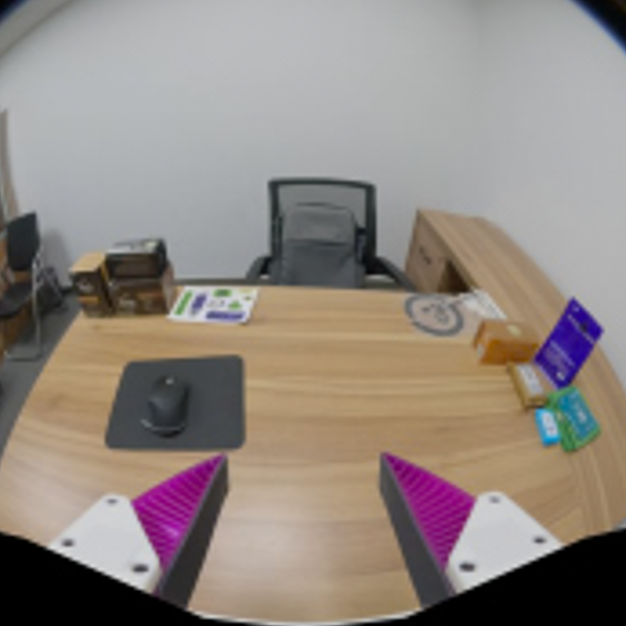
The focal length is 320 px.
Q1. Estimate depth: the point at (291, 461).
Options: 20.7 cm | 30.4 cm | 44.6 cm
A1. 44.6 cm

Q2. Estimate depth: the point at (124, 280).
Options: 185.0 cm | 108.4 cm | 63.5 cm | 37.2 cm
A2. 63.5 cm

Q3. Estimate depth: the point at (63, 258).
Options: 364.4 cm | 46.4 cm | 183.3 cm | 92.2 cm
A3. 183.3 cm

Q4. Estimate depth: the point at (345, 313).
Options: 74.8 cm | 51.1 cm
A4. 74.8 cm

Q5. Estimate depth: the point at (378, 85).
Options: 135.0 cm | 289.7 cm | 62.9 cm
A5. 135.0 cm

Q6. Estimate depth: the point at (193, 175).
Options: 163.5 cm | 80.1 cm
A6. 163.5 cm

